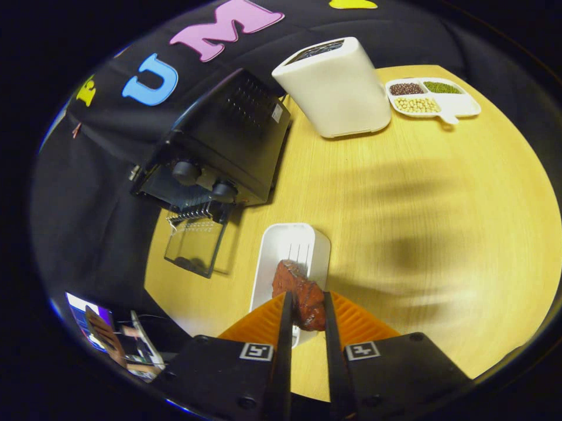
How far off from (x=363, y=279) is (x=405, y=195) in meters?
0.124

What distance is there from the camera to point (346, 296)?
0.190 m

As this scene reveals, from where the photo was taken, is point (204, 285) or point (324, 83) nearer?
point (324, 83)

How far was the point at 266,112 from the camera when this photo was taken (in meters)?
0.312

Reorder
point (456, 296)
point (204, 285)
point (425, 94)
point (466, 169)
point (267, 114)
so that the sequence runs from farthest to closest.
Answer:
point (204, 285)
point (267, 114)
point (425, 94)
point (466, 169)
point (456, 296)

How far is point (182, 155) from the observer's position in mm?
209

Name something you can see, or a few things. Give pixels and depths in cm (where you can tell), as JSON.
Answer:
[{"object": "table", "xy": [453, 234], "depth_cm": 14.0}, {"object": "white rectangular plate", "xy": [286, 245], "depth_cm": 25.4}, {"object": "tall white appliance", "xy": [336, 88], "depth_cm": 18.0}, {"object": "white divided tray", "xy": [433, 97], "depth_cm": 17.2}, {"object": "wire rack", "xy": [192, 214]}, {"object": "black toaster oven", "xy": [219, 147], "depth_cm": 23.3}]

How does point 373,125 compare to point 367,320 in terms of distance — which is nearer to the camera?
point 367,320

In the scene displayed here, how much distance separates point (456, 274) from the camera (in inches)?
4.80

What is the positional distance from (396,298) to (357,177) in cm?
18.3

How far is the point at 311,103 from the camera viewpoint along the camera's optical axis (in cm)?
22.2

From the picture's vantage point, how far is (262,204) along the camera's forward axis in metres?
0.339

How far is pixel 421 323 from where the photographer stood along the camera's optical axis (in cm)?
12.3

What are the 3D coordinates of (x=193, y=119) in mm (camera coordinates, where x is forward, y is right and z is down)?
(199, -115, -131)

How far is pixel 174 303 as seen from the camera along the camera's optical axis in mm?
452

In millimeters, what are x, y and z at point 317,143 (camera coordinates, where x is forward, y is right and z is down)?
(317, 60, -137)

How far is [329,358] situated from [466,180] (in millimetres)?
247

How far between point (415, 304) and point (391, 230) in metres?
0.102
